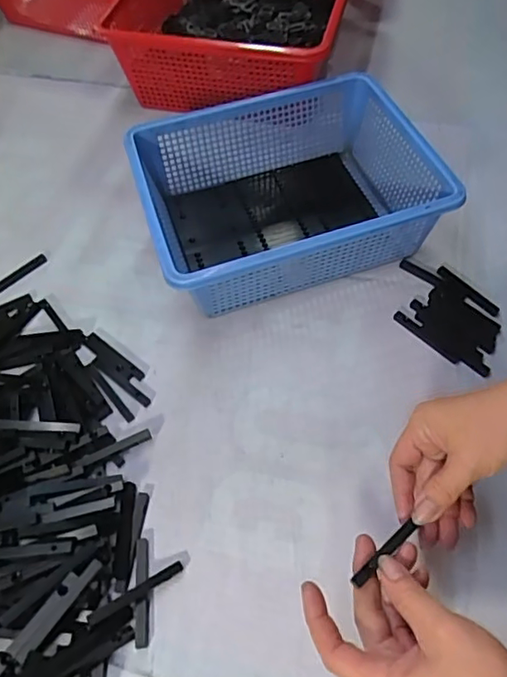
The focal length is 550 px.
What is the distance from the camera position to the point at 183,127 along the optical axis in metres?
0.621

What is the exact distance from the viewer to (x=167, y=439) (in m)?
0.515

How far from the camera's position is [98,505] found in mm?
454

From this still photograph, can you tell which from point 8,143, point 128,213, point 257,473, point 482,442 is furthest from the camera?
point 8,143

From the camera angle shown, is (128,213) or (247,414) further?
(128,213)

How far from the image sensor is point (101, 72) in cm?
85.0

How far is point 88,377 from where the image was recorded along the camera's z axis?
550 millimetres

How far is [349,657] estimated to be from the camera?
34.2cm

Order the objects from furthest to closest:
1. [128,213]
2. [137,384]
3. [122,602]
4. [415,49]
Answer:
[415,49] > [128,213] > [137,384] > [122,602]

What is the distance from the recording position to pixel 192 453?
0.507 metres

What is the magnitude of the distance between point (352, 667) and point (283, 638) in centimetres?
10.1

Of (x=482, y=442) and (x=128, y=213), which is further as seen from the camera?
(x=128, y=213)

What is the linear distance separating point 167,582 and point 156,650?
4.5cm

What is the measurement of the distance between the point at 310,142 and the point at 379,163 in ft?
0.319

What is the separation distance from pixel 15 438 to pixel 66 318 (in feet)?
0.521

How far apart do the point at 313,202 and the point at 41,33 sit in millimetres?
647

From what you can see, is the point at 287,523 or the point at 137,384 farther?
the point at 137,384

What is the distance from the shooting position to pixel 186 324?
578 mm

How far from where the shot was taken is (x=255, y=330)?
1.880 feet

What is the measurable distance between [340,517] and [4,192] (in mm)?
567

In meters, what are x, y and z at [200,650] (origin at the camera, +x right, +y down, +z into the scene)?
(-0.039, 0.229, 0.426)

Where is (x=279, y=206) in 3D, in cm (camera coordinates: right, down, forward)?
(3.2, -16.3, 66.7)

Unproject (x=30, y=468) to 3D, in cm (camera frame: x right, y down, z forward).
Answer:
(-19.0, 10.9, 48.2)
